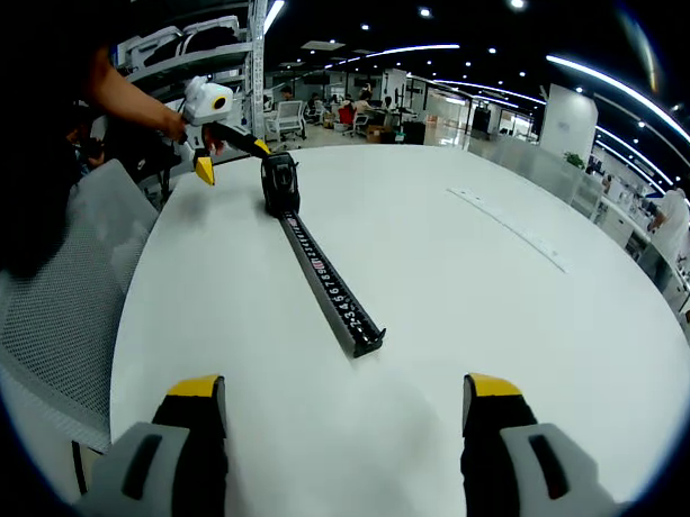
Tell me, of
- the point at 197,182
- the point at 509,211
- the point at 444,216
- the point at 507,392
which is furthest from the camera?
the point at 197,182

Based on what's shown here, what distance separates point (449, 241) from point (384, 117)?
470.7 cm

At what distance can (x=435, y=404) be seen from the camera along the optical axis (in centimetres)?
13.8

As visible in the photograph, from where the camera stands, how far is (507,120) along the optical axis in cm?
396.4

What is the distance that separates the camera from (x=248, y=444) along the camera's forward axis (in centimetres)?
11.0

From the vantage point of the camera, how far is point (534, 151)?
72.1cm

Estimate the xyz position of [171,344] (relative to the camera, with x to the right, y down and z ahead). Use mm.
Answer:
(-155, 75, 161)

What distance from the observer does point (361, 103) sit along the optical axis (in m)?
4.079

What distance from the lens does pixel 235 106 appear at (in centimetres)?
101.2

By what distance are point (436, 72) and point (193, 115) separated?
22.068 ft

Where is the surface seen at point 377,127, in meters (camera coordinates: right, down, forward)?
(0.603, -2.458, 3.950)

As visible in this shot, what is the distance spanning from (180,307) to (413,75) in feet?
22.339

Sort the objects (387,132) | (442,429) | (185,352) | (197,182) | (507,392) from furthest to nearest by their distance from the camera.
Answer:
(387,132)
(197,182)
(185,352)
(442,429)
(507,392)

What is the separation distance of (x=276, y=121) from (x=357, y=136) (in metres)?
1.761

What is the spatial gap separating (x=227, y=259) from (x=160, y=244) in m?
0.142

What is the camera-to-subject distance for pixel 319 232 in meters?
0.305

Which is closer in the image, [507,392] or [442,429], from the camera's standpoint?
[507,392]

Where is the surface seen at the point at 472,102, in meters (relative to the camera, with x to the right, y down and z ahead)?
(3.212, -4.006, 4.464)

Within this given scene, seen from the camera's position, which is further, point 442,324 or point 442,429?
point 442,324

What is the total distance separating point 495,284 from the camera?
0.236 metres

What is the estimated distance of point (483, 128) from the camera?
4.596 meters

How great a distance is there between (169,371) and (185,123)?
1.238 feet

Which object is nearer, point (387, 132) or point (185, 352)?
point (185, 352)
